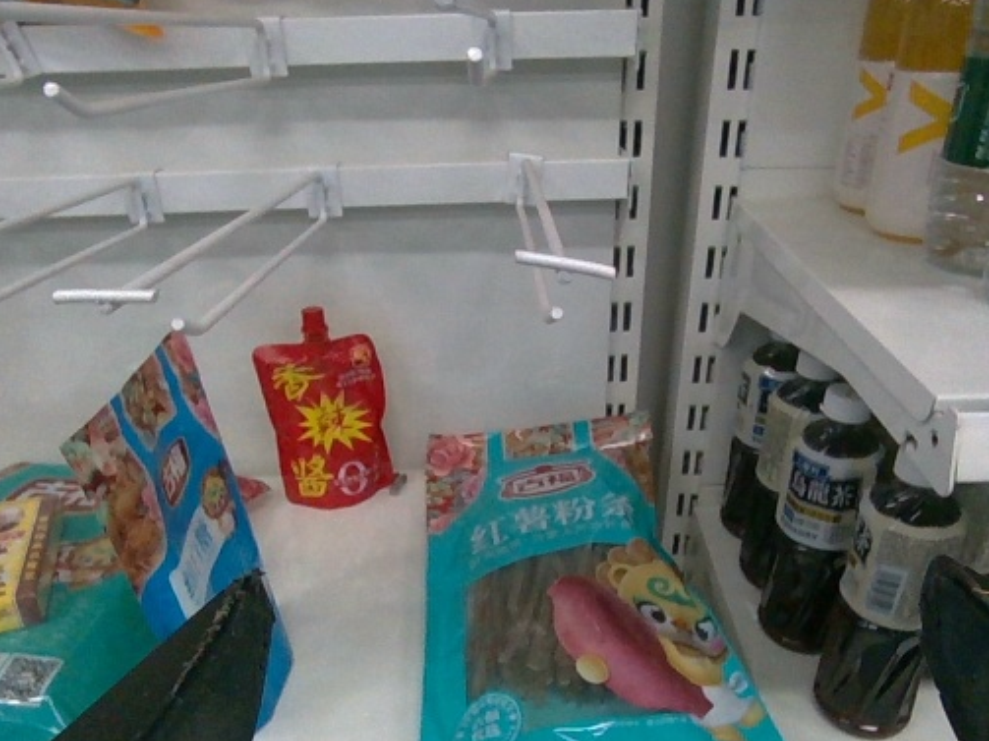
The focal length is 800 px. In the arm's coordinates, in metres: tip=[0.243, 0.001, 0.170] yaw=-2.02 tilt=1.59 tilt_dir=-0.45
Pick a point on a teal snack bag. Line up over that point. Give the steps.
Teal snack bag: at (588, 631)
Spot straight below the gripper: below the picture
Offset right in the picture ~ 0.033 m
Offset up in the picture ~ 0.280 m
Picture right, in the arm's axes = (cos(yaw), sin(yaw)) = (cos(-2.02), sin(-2.02)) = (-0.434, -0.901)
Picture up, in the arm's axes = (-sin(yaw), cos(yaw)) = (0.901, -0.434)
Move = offset right * picture right + offset up * picture up = 0.033 * (-0.434, -0.901) + 0.280 * (0.901, -0.434) = (0.238, -0.151) m
New position = tip + move = (0.243, 0.001) + (0.238, -0.151) = (0.481, -0.150) m
Distance to move = sqrt(0.238**2 + (-0.151)**2) = 0.282 m
Already lined up (within 0.02 m)? 0.282 >= 0.02, so no
